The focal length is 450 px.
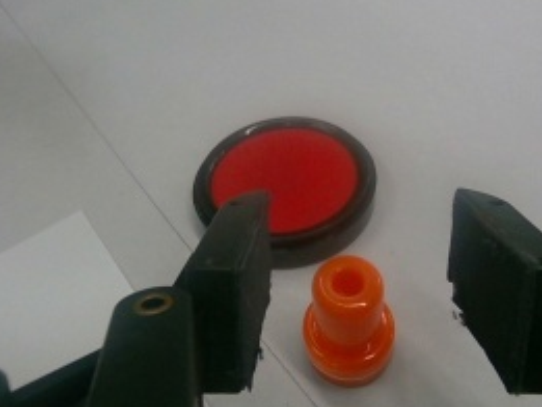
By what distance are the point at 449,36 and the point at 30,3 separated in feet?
0.957

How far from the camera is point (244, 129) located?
7.58 inches

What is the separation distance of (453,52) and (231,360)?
21.6 centimetres

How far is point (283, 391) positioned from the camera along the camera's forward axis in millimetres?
131

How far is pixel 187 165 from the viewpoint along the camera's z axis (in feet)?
0.664

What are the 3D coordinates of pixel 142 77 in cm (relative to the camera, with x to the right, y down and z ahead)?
(-7.0, -6.9, 25.6)

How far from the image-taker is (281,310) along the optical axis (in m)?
0.149

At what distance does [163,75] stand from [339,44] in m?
0.099

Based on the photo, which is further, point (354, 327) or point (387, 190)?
point (387, 190)

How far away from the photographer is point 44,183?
0.208m

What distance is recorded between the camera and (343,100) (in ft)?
0.713

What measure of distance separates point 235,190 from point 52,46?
0.194 m

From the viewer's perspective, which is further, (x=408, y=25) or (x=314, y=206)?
(x=408, y=25)

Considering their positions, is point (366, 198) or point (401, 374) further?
point (366, 198)

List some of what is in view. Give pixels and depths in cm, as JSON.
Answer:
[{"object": "orange stamp", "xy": [349, 320], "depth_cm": 11.2}]

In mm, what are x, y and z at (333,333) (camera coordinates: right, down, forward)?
(17, 34, 117)

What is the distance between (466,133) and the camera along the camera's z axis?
0.190 m

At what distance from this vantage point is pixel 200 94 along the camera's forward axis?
23.7 cm
